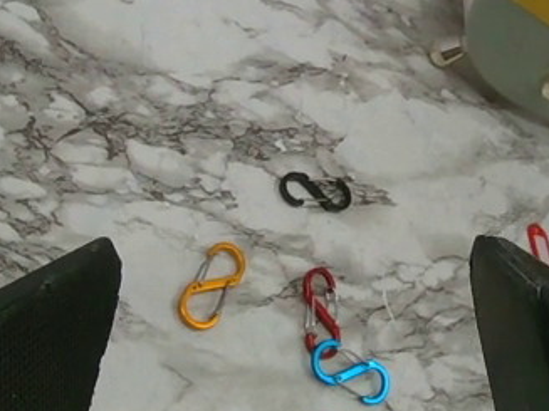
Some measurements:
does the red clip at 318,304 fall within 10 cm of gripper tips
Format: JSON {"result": false}
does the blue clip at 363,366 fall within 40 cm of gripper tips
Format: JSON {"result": true}
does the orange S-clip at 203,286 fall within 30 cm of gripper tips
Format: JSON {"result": true}
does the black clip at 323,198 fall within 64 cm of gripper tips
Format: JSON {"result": true}
